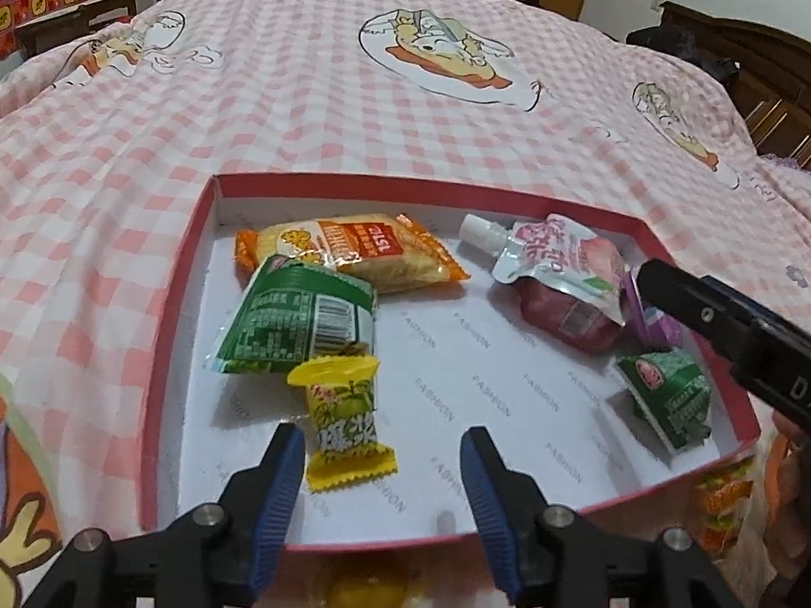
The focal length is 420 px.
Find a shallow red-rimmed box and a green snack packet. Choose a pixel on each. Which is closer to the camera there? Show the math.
Shallow red-rimmed box: pixel (462, 362), depth ≈ 17.8 cm
Green snack packet: pixel (300, 313), depth ≈ 13.8 cm
Compare the depths: 13.8 < 17.8
Closer: green snack packet
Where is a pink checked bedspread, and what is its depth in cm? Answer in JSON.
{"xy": [73, 187], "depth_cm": 21.2}
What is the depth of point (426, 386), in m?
0.168
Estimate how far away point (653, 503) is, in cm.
15.0
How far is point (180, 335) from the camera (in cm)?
14.6
